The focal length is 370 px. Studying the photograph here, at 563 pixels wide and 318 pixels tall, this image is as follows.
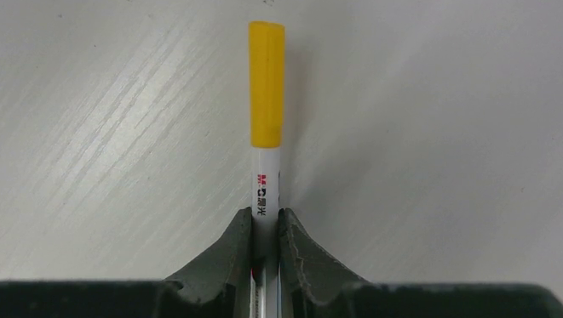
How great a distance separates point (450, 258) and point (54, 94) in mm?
177

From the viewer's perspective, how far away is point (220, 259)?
9.0 cm

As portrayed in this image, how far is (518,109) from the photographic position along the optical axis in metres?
0.154

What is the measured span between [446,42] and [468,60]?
0.038 ft

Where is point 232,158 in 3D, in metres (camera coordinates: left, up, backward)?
(0.020, 0.000, -0.150)

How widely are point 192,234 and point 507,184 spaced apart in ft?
0.439

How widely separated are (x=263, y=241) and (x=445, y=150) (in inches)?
3.30

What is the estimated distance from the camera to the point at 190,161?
0.489ft

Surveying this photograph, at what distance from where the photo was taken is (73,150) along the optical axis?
14.6 cm

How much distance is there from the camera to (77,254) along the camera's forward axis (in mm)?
149

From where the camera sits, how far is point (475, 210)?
0.157 metres

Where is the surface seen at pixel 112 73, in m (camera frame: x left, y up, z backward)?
(0.067, 0.034, -0.145)

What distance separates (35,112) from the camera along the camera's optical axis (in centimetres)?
14.4

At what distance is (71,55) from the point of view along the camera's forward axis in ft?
0.470

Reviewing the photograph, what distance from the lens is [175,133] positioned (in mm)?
148

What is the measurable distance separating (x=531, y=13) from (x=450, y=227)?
0.302 feet

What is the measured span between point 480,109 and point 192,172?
0.121 m

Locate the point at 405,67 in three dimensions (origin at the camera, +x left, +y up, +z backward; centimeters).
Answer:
(-5.0, 3.7, -15.1)
